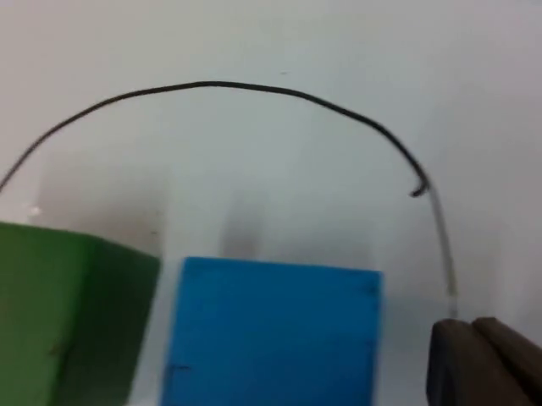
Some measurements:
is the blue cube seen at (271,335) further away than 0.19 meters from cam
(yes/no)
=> No
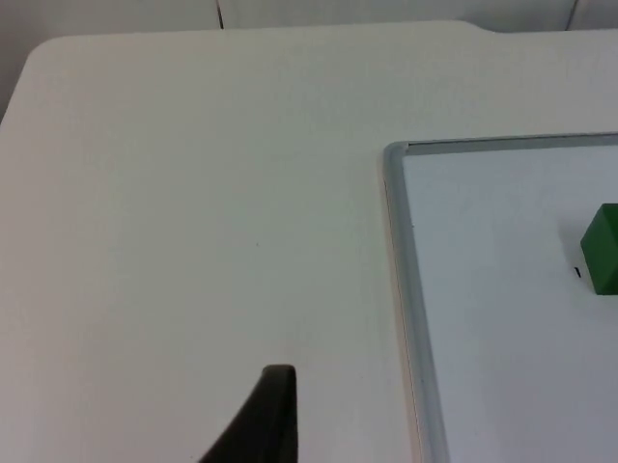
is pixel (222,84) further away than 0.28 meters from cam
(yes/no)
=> Yes
